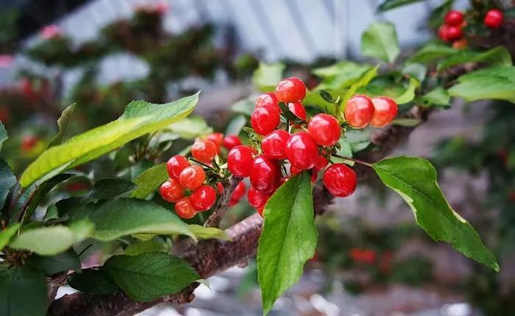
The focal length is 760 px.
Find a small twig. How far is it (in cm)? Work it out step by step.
Location: (222, 203)
Endpoints: (210, 226), (236, 177)
Span in pixels = √((236 − 210)² + (226 − 177)²) = 55 px
Physical span ≈ 2.5 cm
Depth = focal length × physical span / span in pixels = 760 × 2.5 / 55 = 34.5 cm
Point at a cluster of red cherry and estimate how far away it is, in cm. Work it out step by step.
Location: (275, 150)
Endpoints: (160, 192), (396, 106)
Span in pixels = √((396 − 160)² + (192 − 106)²) = 251 px
Physical span ≈ 10.6 cm
Depth = focal length × physical span / span in pixels = 760 × 10.6 / 251 = 32.1 cm
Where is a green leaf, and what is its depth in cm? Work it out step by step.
Location: (108, 137)
Endpoints: (21, 177), (198, 96)
Span in pixels = √((198 − 21)² + (177 − 96)²) = 195 px
Physical span ≈ 7.3 cm
Depth = focal length × physical span / span in pixels = 760 × 7.3 / 195 = 28.5 cm
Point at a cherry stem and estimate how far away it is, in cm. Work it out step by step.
Location: (354, 160)
Endpoints: (332, 154), (373, 166)
Span in pixels = √((373 − 332)² + (166 − 154)²) = 43 px
Physical span ≈ 1.8 cm
Depth = focal length × physical span / span in pixels = 760 × 1.8 / 43 = 31.8 cm
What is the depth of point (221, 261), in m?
0.363
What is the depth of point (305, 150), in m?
0.297
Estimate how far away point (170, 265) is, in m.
0.321
